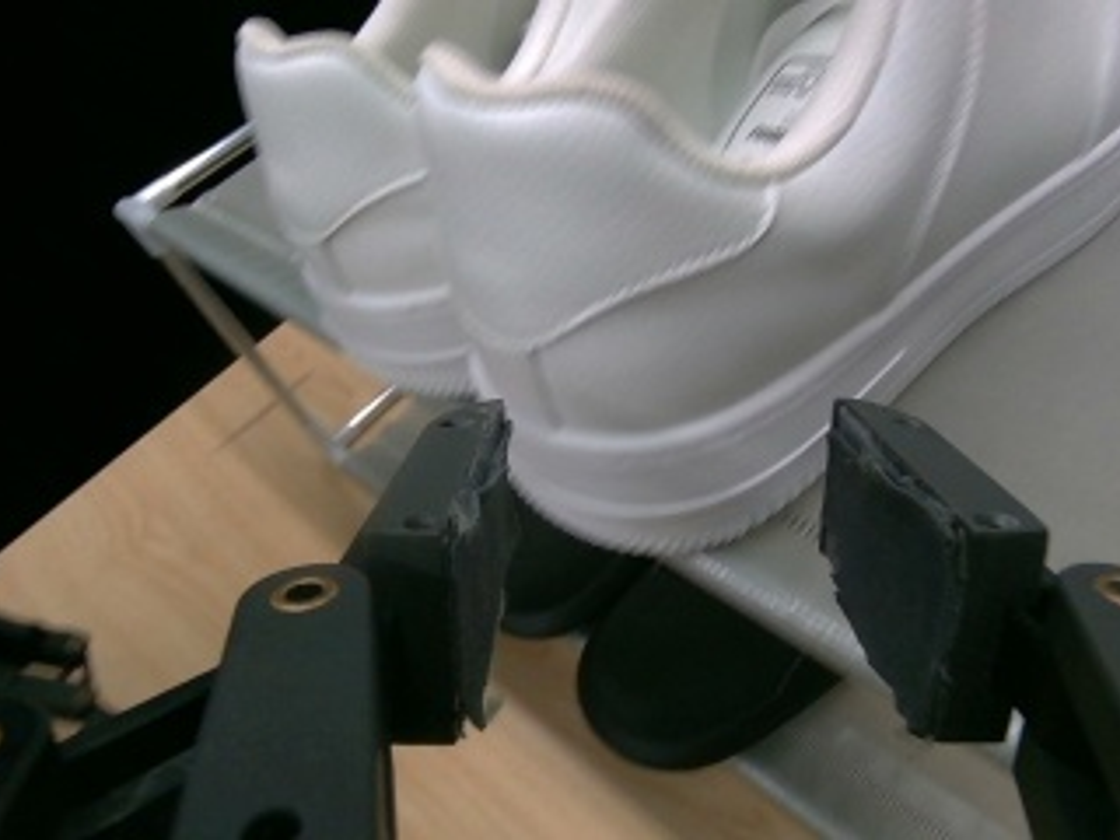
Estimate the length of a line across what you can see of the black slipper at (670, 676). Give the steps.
Actual size ≈ 8.4 cm
Edges: (597, 630), (765, 737)
Apparent size = sqrt((765 - 597)^2 + (737 - 630)^2) = 199 px
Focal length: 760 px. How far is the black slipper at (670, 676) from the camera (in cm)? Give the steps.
Depth = focal length * actual size / apparent size = 760 * 8.4 / 199 = 32.1 cm
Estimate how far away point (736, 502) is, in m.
0.16
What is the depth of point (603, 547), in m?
0.37
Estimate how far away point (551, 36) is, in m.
0.18
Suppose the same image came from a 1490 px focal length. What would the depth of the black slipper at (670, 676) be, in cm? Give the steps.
Depth = focal length * actual size / apparent size = 1490 * 8.4 / 199 = 62.9 cm
